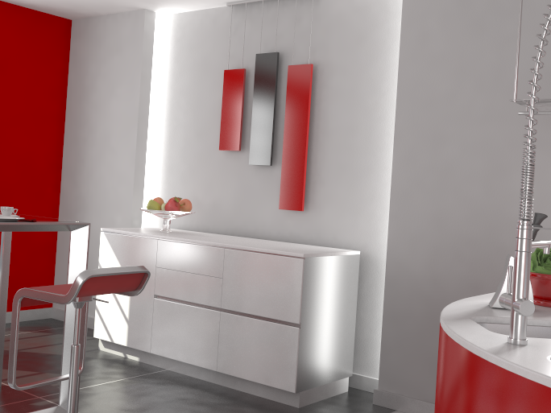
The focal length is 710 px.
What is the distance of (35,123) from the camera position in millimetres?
6017

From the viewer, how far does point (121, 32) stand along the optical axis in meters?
5.81

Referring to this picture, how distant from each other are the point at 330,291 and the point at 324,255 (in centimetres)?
24

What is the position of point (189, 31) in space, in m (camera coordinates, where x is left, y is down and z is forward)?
(0.68, -1.38, 5.62)

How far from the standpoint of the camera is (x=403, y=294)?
417cm

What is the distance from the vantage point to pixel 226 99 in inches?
208

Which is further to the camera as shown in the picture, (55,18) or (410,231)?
(55,18)

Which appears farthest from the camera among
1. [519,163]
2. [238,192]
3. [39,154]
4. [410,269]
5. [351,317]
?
[39,154]

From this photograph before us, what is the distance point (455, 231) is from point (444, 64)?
0.95m

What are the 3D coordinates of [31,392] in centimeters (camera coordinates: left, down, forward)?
(138, 105, 409)

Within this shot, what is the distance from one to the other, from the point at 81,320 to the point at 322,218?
74.0 inches

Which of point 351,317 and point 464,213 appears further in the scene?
point 351,317

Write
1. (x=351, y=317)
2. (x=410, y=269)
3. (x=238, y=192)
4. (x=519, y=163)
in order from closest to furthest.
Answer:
(x=519, y=163) → (x=410, y=269) → (x=351, y=317) → (x=238, y=192)

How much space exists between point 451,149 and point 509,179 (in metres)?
0.38

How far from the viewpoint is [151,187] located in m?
5.85

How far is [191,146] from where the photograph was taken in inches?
219

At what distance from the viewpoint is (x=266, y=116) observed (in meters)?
5.04

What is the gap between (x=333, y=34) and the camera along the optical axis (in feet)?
15.6

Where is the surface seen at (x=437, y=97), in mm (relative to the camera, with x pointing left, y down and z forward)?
(-931, -624, 4063)

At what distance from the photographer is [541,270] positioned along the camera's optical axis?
249 centimetres

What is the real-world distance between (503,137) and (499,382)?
2.44 metres

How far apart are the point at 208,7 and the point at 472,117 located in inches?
96.5

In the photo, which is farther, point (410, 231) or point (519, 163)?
point (410, 231)
